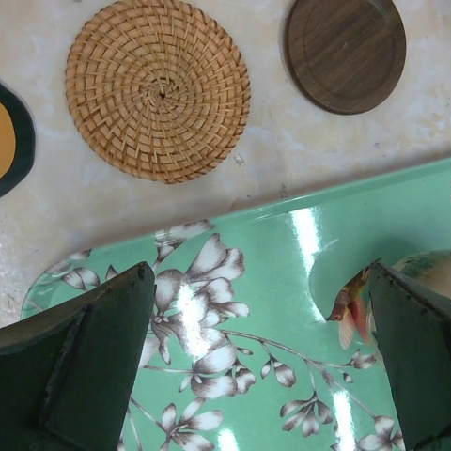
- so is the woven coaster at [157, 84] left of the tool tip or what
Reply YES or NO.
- YES.
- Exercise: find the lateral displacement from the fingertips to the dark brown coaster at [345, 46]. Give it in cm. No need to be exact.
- 5 cm right.
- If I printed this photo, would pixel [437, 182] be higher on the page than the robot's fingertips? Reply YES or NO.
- YES.
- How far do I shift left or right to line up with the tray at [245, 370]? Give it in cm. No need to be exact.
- 1 cm left.
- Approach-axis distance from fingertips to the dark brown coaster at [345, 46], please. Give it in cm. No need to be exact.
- 17 cm.
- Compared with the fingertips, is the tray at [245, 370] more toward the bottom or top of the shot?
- Bottom.
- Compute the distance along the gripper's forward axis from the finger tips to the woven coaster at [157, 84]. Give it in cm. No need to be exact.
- 12 cm.
